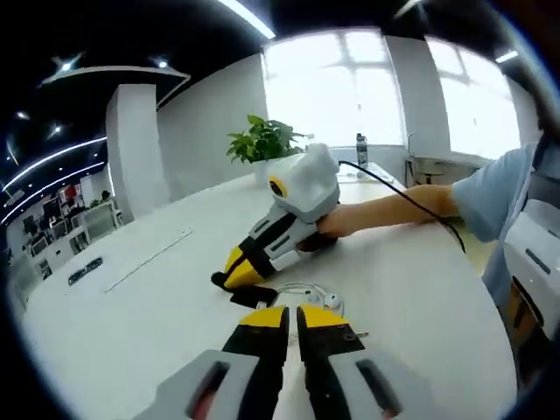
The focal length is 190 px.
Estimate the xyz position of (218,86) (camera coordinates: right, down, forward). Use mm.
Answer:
(-1038, -1972, 2033)

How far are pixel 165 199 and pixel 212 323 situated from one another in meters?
2.864

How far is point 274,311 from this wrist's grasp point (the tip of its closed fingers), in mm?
25

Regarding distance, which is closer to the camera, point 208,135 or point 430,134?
point 430,134

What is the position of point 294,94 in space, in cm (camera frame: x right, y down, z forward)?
(6.3, -154.5, 189.3)

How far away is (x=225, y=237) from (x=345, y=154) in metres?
1.970

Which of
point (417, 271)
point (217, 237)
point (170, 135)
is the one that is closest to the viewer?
point (417, 271)

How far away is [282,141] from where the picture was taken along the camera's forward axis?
78.9cm

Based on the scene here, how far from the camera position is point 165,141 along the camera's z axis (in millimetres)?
2670

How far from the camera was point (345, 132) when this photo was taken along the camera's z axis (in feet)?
6.290

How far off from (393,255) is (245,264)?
0.638 feet

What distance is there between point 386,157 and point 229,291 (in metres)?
2.225

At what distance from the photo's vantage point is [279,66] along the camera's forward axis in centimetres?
175.8

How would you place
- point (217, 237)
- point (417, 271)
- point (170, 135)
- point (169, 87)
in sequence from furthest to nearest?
point (170, 135) > point (169, 87) > point (217, 237) > point (417, 271)

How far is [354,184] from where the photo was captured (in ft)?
2.225

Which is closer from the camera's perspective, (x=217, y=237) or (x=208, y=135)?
(x=217, y=237)

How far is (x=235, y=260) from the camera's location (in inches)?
8.86

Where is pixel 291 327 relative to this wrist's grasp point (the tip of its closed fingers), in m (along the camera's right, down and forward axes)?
(0.005, 0.047, 0.026)

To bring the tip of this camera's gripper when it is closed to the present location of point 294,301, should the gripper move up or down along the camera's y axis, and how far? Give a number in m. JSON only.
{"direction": "down", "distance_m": 0.034}

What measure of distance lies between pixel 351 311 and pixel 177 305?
199 mm

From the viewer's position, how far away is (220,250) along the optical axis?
0.311 metres

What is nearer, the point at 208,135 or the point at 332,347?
the point at 332,347

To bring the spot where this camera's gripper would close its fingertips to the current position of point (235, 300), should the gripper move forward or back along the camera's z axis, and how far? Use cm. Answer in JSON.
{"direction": "forward", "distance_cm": 6.4}

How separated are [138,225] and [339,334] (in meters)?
0.864

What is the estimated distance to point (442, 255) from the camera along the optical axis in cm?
19.4

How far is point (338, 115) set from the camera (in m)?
1.862

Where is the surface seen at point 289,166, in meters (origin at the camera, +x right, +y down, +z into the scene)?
(0.000, -0.060, 0.198)
